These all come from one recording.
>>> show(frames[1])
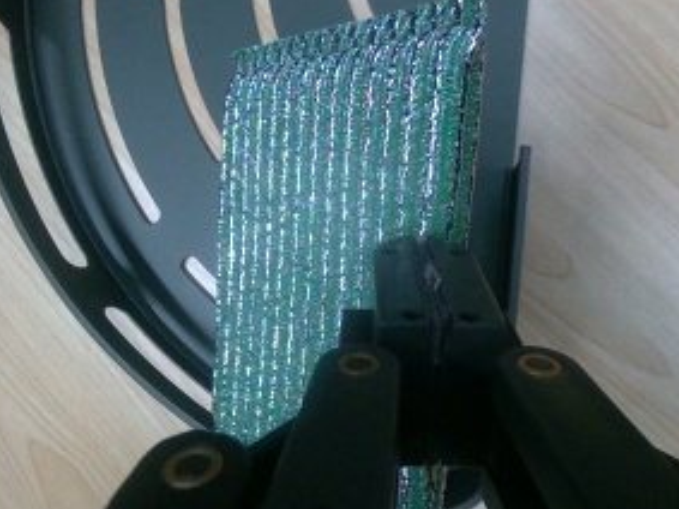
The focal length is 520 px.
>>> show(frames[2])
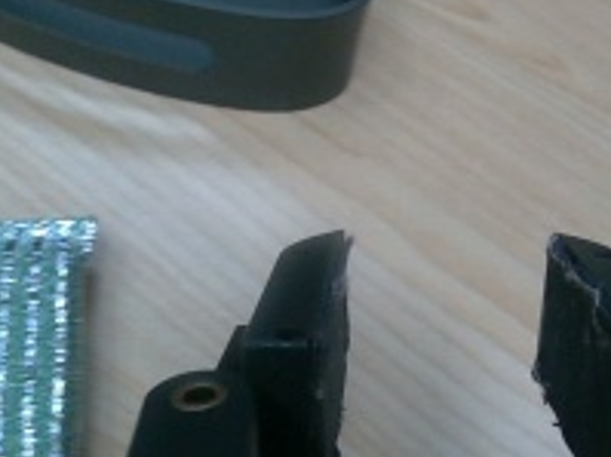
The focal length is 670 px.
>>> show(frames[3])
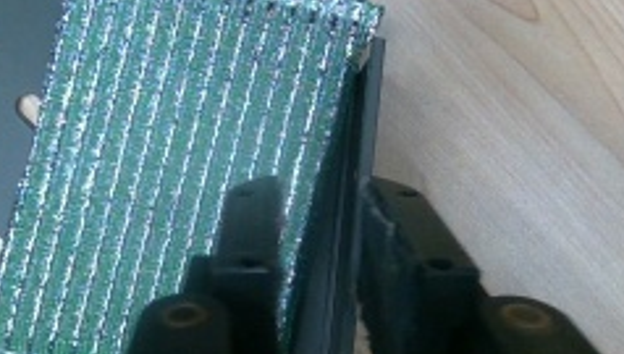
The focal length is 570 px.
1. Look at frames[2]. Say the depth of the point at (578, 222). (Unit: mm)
The z-distance from the camera to the point at (578, 222) is 221 millimetres.
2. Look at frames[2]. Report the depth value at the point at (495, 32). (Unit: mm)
In camera coordinates, the point at (495, 32) has a depth of 262 millimetres.
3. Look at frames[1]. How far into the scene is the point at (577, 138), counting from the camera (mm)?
The depth of the point at (577, 138) is 195 millimetres.
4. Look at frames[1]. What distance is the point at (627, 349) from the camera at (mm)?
In camera coordinates, the point at (627, 349) has a depth of 189 millimetres.
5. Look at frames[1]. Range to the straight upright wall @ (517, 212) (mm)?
The range from the camera to the straight upright wall @ (517, 212) is 164 millimetres.
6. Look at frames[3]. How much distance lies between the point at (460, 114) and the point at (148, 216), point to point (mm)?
The actual distance between the point at (460, 114) and the point at (148, 216) is close to 99 millimetres.
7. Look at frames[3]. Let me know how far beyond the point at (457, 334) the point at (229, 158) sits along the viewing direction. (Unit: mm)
The front-to-back separation from the point at (457, 334) back to the point at (229, 158) is 68 millimetres.
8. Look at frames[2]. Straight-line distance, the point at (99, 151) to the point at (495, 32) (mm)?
Measured in 3D, the distance from the point at (99, 151) to the point at (495, 32) is 157 millimetres.
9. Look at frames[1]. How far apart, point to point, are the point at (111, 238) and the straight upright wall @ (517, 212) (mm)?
The segment joining the point at (111, 238) and the straight upright wall @ (517, 212) has a length of 169 millimetres.
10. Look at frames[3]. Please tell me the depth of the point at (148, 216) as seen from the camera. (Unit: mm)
The estimated depth of the point at (148, 216) from the camera is 149 millimetres.
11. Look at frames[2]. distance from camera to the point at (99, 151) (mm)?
The range from the camera to the point at (99, 151) is 205 millimetres.
